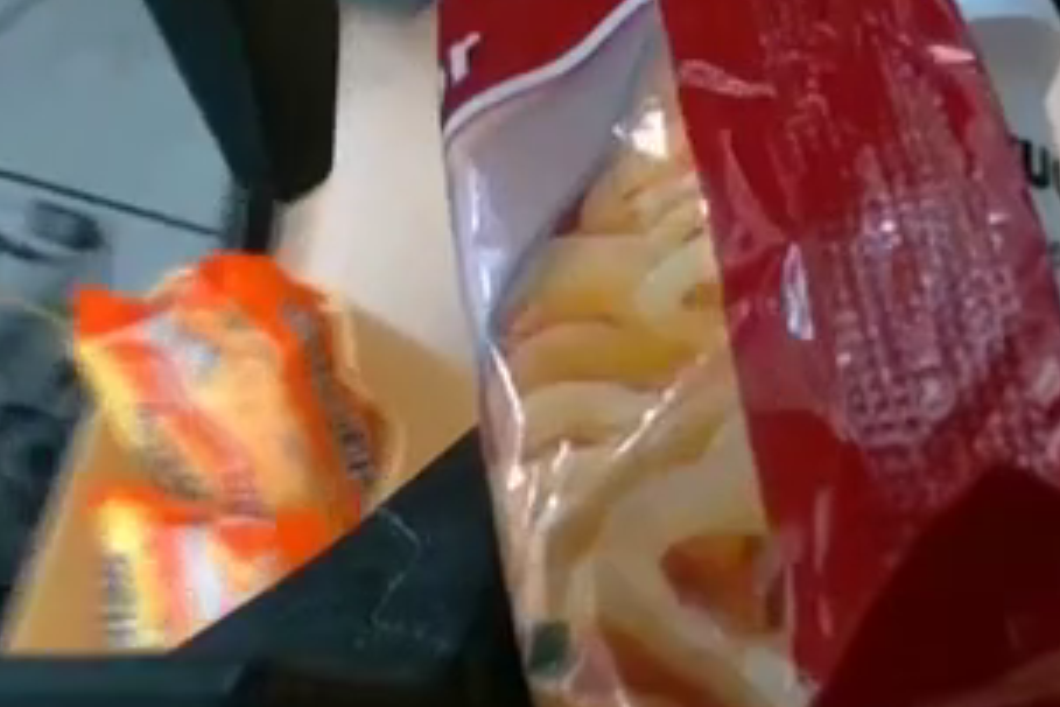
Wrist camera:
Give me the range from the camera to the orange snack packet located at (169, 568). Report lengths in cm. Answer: Relative to the camera, the orange snack packet located at (169, 568) sits at a depth of 35.1 cm.
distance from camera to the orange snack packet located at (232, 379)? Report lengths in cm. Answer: From the lens, the orange snack packet located at (232, 379) is about 34.9 cm away.
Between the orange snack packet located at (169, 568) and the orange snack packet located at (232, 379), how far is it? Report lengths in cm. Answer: Going straight from the orange snack packet located at (232, 379) to the orange snack packet located at (169, 568) covers 6.3 cm.
